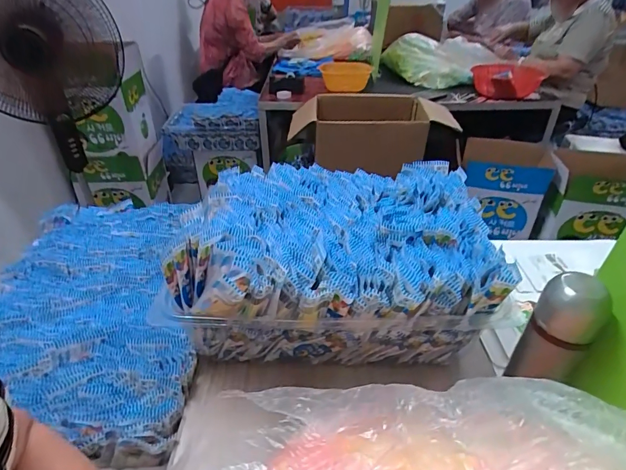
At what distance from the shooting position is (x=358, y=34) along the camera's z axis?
2099mm

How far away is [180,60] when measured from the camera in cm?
216.4

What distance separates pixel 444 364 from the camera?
542 mm

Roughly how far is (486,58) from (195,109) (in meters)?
1.28

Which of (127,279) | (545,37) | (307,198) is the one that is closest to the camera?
(307,198)

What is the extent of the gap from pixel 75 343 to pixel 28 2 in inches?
39.06

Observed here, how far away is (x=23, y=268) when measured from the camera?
2.307 ft

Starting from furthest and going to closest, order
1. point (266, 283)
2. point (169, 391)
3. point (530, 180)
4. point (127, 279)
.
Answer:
point (530, 180) → point (127, 279) → point (169, 391) → point (266, 283)

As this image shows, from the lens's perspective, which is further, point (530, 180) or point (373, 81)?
point (373, 81)

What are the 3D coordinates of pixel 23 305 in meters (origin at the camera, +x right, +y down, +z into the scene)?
(-0.465, 0.113, 0.623)

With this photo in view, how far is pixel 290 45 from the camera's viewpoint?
2.10 m

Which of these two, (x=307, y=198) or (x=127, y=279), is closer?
(x=307, y=198)

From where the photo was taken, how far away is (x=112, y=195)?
153.6 cm

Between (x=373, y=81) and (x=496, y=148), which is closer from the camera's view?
(x=496, y=148)

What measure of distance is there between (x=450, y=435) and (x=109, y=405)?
406 mm

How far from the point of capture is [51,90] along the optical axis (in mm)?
1017

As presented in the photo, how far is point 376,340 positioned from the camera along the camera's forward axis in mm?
511

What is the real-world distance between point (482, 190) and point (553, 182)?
236 millimetres

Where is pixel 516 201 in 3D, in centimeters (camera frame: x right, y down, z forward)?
(74.5, -12.3, 142.2)

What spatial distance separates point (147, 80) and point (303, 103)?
4.575 ft

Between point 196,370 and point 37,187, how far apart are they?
973 millimetres

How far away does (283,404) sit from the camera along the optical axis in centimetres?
34.6

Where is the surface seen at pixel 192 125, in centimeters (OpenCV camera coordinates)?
(-52.1, -47.3, 167.1)
